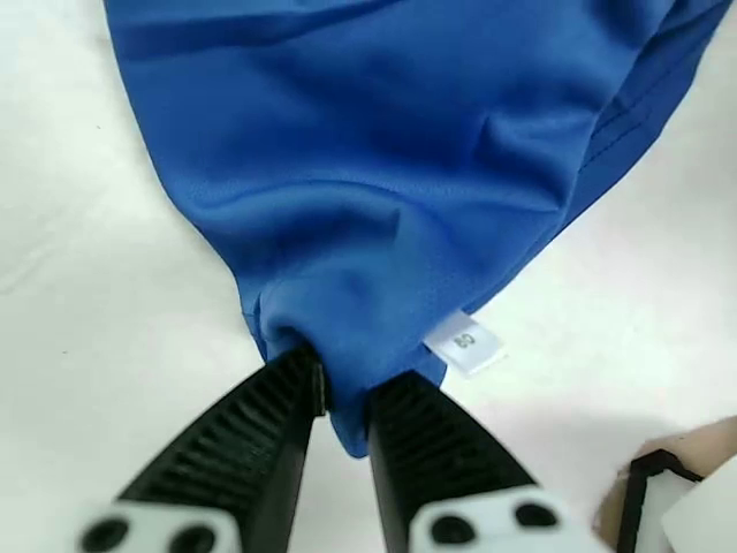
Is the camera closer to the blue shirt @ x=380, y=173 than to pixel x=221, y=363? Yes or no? yes
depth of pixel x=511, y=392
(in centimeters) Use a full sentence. Measured from the camera, pixel x=511, y=392 is 21.0 cm away.
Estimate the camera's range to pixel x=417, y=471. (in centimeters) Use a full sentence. Pixel x=417, y=471 has a depth from the camera of 9.0 cm.
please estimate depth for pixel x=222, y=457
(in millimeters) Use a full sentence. From the lens, pixel x=222, y=457 is about 90 mm away.
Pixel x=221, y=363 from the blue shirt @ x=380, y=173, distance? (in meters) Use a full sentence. The segment joining pixel x=221, y=363 and the blue shirt @ x=380, y=173 has a length of 0.105 m.
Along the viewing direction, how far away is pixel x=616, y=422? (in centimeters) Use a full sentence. From the lens, pixel x=616, y=422 is about 21.2 cm away.
